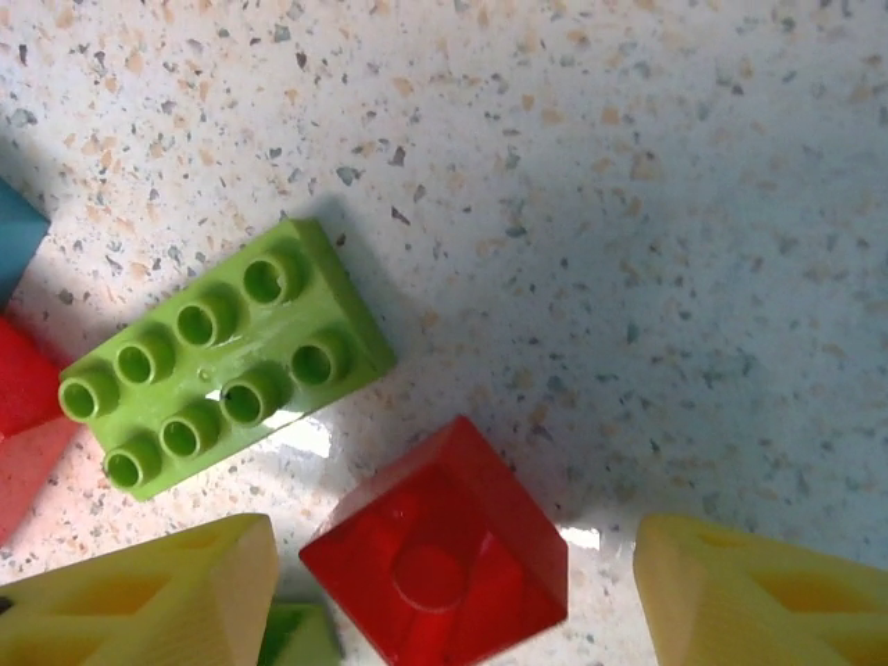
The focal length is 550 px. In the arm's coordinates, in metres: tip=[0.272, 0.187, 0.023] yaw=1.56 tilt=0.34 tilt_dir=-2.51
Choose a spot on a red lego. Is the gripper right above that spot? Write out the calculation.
Red lego: at (439, 554)
Going straight down, the gripper lands at: (454, 540)
Offset right in the image ≈ 0.000 m
Offset up in the image ≈ 0.002 m
Image right, in the arm's axes = (cos(yaw), sin(yaw)) = (cos(1.56), sin(1.56)) = (0.011, 1.000)
Image up, in the arm's axes = (-sin(yaw), cos(yaw)) = (-1.000, 0.011)
Move = offset right × image right + offset up × image up = 0.000 × (0.011, 1.000) + 0.002 × (-1.000, 0.011) = (-0.002, 0.000) m
New position = tip + move = (0.272, 0.187) + (-0.002, 0.000) = (0.270, 0.187) m
Distance to move = √((-0.002)² + 0.000²) = 0.002 m
Lined up (within 0.02 m)? 0.002 < 0.02, so yes
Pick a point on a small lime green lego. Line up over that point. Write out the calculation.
Small lime green lego: at (272, 336)
Going straight down, the gripper lands at: (454, 540)
Offset right in the image ≈ -0.032 m
Offset up in the image ≈ 0.035 m
Image right, in the arm's axes = (cos(yaw), sin(yaw)) = (cos(1.56), sin(1.56)) = (0.011, 1.000)
Image up, in the arm's axes = (-sin(yaw), cos(yaw)) = (-1.000, 0.011)
Move = offset right × image right + offset up × image up = -0.032 × (0.011, 1.000) + 0.035 × (-1.000, 0.011) = (-0.035, -0.032) m
New position = tip + move = (0.272, 0.187) + (-0.035, -0.032) = (0.237, 0.155) m
Distance to move = √((-0.035)² + (-0.032)²) = 0.047 m
Lined up before moving (within 0.02 m)? 0.047 ≥ 0.02, so no
